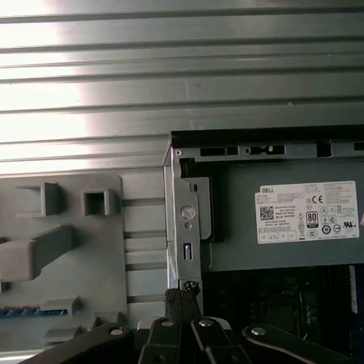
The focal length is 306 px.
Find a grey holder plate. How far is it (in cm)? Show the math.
Pixel: (97, 249)
Edges: (24, 177), (35, 349)
Size in the image = √((35 − 24)² + (349 − 177)²) = 172 px
Real size ≈ 20.7 cm
Depth = focal length × real size / size in the image = 306 × 20.7 / 172 = 36.8 cm
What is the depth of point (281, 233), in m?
0.224
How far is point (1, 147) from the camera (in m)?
0.378
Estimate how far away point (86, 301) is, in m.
0.367
